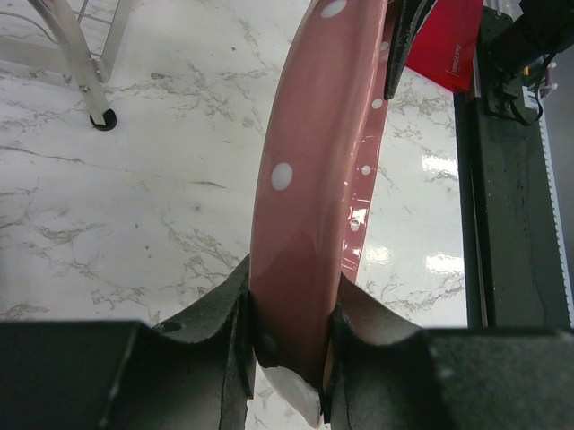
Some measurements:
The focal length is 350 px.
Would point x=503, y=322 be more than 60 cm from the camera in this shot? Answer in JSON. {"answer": false}
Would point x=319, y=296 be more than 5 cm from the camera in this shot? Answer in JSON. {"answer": true}
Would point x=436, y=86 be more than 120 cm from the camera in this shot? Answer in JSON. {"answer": false}
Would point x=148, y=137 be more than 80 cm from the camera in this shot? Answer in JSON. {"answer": false}
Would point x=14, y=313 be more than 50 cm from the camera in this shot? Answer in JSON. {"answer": false}
